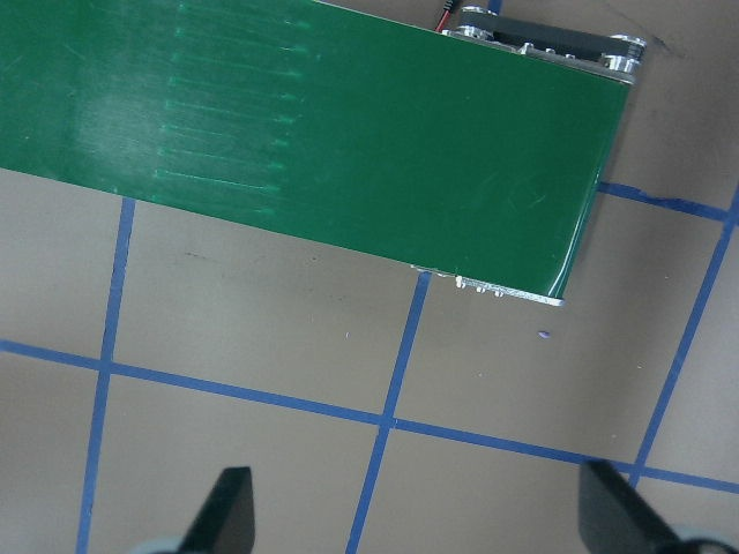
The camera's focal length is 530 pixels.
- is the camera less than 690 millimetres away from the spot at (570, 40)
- yes
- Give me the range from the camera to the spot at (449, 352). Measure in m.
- 0.465 metres
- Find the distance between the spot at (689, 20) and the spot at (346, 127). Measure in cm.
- 28.7 centimetres
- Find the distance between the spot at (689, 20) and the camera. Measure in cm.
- 41.2 centimetres
